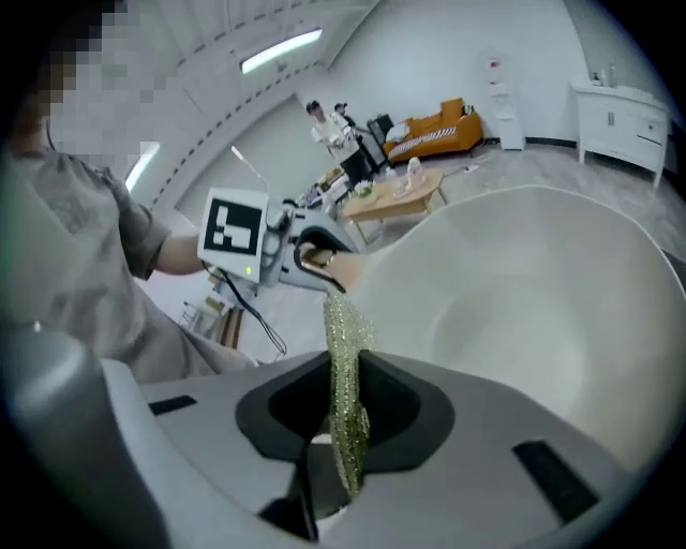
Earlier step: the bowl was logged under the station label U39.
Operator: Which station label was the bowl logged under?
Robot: The bowl was logged under station label U39.
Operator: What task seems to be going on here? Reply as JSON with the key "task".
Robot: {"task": "handling a sparkly yellow-green scrubber with grippers next to a large white bowl"}
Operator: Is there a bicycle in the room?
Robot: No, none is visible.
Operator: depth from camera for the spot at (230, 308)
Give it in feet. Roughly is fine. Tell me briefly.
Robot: 10 ft, roughly.
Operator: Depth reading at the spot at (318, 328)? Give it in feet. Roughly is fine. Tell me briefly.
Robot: 5 ft or so.
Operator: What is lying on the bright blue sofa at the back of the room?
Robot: The sofa is orange-brown, not blue; cushions are on it.
